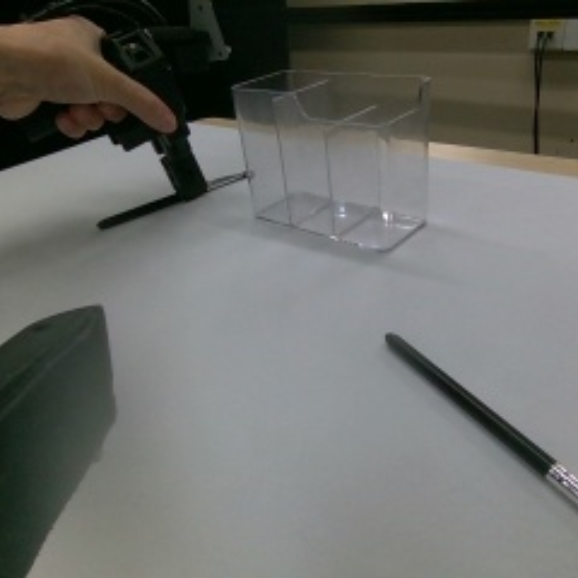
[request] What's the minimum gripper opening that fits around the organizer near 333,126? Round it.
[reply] ~5in
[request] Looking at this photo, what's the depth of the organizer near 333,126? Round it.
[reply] ~13in
